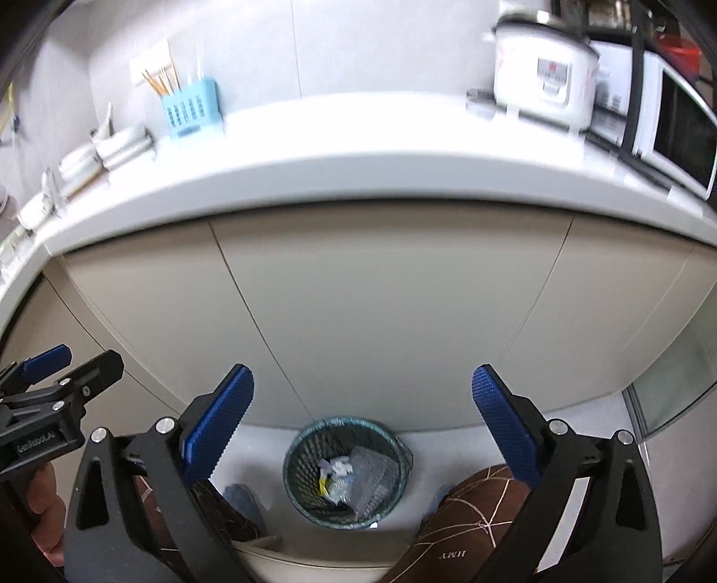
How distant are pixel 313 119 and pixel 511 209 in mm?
538

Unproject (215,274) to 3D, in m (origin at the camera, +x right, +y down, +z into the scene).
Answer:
(-0.182, -0.022, 0.298)

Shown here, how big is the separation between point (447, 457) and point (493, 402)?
82.9 cm

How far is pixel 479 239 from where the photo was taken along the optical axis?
25.4 centimetres

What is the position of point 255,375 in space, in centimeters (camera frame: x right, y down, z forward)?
(-21.1, 16.0, 48.4)

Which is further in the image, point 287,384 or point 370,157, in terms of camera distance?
point 287,384

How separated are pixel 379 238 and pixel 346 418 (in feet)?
1.637

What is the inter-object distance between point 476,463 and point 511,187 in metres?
0.848

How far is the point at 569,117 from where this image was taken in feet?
1.092

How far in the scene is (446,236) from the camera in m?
0.254

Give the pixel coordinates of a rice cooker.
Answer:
(545, 76)

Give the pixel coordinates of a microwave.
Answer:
(672,130)

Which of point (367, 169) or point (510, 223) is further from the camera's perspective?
point (510, 223)

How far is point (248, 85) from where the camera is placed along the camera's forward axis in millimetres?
528

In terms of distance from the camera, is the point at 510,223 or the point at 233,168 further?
the point at 510,223

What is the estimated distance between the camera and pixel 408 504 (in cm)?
63.9

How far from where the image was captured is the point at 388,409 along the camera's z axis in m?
0.580

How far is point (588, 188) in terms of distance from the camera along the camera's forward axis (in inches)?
7.26

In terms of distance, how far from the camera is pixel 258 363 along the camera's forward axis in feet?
1.469
